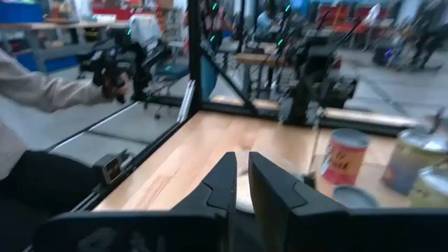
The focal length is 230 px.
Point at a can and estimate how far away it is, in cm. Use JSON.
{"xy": [418, 152], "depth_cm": 36.0}
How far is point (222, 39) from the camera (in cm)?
242.2
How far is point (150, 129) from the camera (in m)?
2.386
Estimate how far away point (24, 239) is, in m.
0.491
